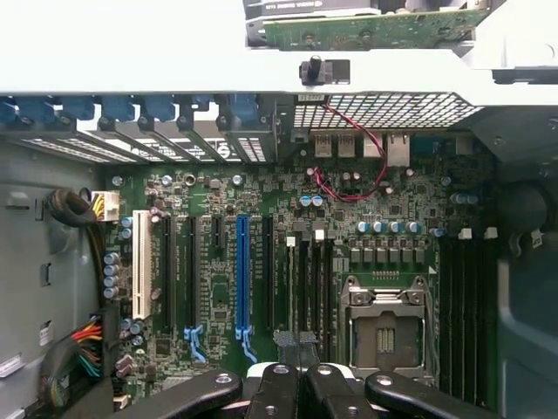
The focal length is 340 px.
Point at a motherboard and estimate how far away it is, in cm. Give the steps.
Pixel: (239, 255)
Opposite edges: (106, 275), (440, 258)
Size in the image = sqrt((440 - 106)**2 + (275 - 258)**2) = 334 px
Actual size ~ 27.4 cm
Depth = focal length * actual size / size in the image = 340 * 27.4 / 334 = 27.9 cm
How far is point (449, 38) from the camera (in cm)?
25.4
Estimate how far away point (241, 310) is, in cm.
27.6
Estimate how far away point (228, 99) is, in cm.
16.9
